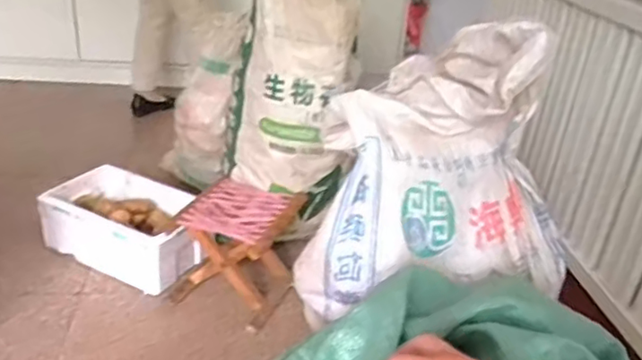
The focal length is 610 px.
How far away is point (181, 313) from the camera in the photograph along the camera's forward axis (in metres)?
1.478

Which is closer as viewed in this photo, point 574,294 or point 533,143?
point 574,294

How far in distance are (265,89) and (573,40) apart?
0.780 m

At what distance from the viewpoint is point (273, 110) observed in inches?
57.45

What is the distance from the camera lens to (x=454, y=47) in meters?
0.835

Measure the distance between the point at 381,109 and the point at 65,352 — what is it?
932 millimetres

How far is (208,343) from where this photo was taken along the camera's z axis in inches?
54.79

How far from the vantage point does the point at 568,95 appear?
1543mm

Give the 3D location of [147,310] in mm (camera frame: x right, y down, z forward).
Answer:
(-419, 315, 1471)

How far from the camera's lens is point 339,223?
2.648 feet

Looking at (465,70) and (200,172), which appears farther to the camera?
(200,172)

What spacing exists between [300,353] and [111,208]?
109.4 centimetres

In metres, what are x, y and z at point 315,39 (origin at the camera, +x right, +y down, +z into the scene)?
(-0.013, -0.317, 1.375)

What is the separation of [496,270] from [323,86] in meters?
0.707

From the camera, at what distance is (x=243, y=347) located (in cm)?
137.9

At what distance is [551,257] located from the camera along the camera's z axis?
91.2 centimetres

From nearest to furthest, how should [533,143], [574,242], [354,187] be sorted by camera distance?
[354,187] < [574,242] < [533,143]

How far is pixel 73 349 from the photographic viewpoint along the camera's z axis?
1.324 m

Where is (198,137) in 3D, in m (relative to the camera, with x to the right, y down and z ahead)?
(-0.368, -0.128, 1.830)

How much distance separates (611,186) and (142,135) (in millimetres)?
1868

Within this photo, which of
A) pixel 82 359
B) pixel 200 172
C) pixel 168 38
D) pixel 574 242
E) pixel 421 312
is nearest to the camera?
pixel 421 312

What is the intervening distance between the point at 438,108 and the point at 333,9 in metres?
0.574

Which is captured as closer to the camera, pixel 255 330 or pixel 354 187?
pixel 354 187
